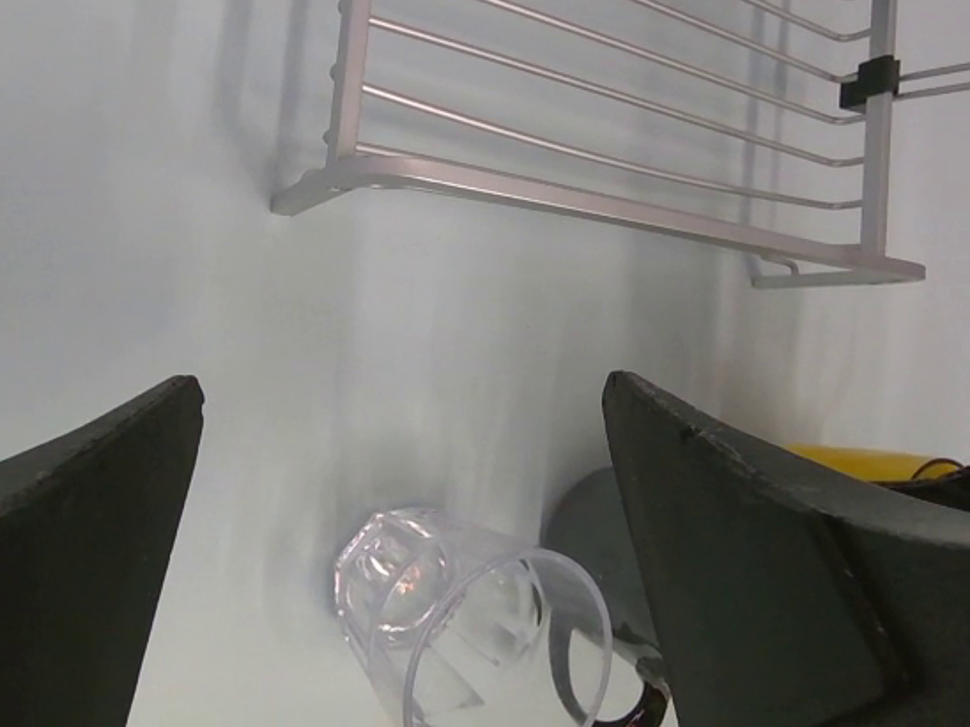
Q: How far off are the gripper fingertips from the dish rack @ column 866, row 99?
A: 0.358 m.
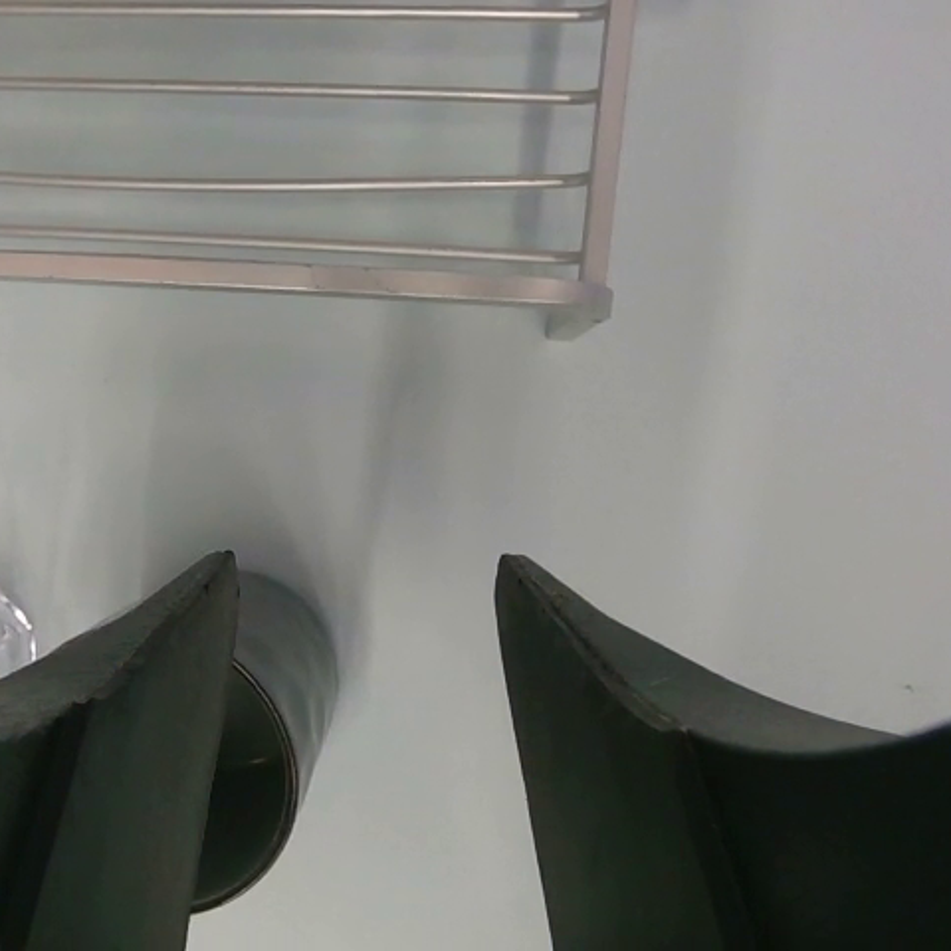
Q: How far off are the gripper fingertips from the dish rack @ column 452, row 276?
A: 0.082 m.
